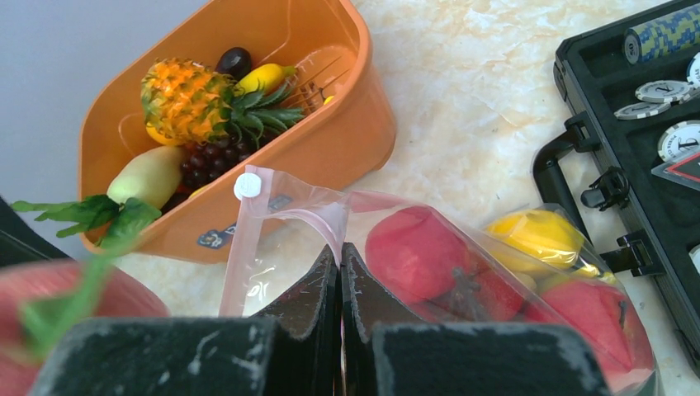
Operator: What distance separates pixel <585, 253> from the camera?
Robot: 11.3 inches.
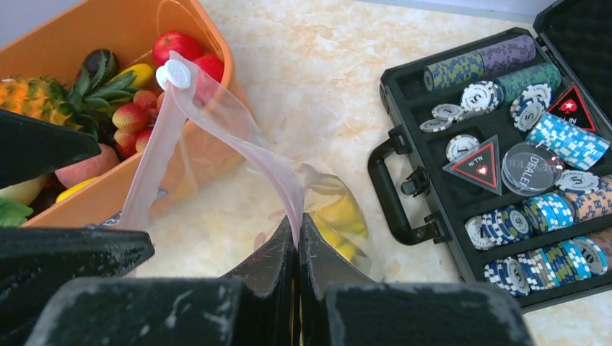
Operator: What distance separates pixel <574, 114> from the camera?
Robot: 14.4 inches.
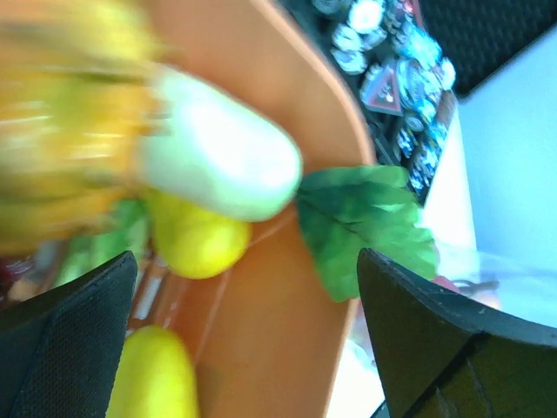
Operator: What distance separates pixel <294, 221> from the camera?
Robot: 9.9 inches.
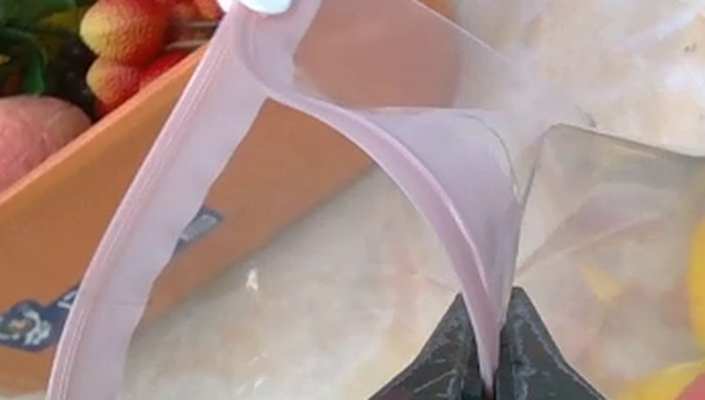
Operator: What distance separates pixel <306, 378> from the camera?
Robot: 18.9 inches.
